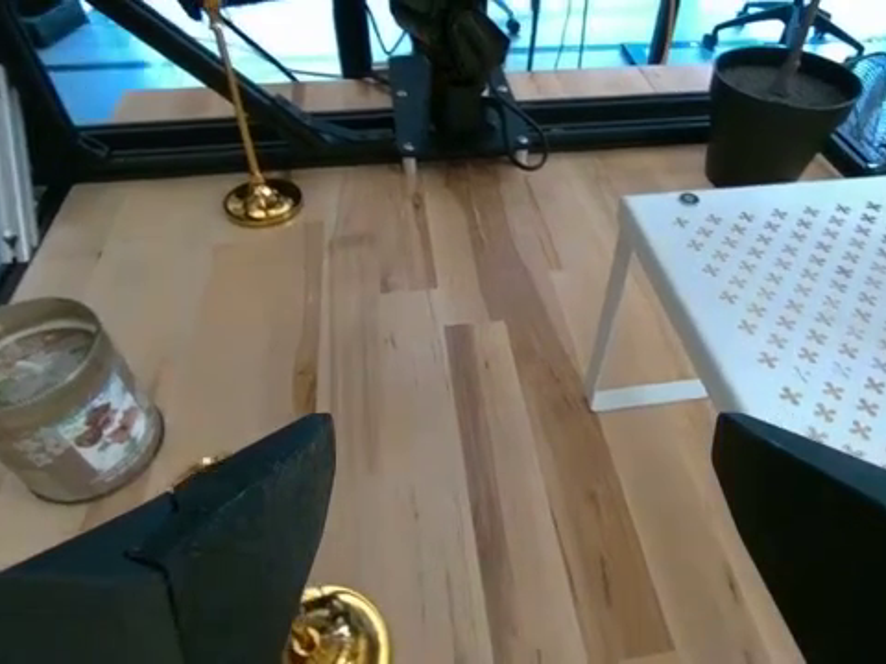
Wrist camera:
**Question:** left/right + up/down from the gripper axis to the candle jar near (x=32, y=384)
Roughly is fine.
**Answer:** 24 cm left, 7 cm down

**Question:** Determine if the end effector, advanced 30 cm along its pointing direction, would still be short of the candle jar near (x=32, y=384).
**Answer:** nope

